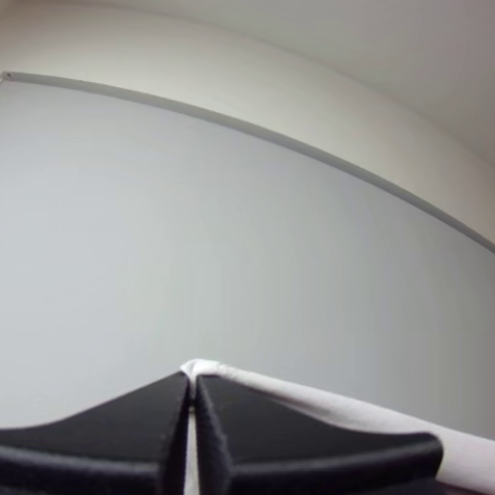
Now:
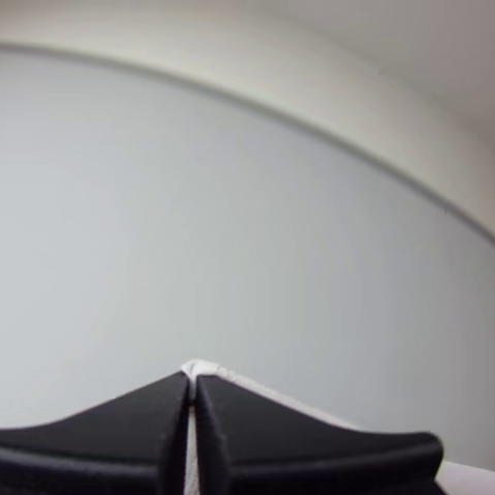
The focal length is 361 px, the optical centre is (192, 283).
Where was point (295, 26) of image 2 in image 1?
[281, 52]
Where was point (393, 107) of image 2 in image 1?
[371, 120]
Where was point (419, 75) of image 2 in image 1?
[395, 88]
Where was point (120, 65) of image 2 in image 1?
[131, 95]
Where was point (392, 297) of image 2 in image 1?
[370, 284]
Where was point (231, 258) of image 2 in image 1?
[230, 255]
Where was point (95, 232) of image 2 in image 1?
[118, 236]
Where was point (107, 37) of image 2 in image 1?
[117, 70]
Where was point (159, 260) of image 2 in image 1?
[170, 258]
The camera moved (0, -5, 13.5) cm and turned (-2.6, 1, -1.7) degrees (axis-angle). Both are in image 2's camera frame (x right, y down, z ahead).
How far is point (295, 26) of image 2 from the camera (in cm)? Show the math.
In image 1: (281, 52)
Lens distortion: too large to triangulate
Depth by eye ≈ 83.2 cm
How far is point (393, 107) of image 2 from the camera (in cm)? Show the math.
In image 1: (371, 120)
Lens distortion: too large to triangulate
Depth by eye ≈ 79.9 cm
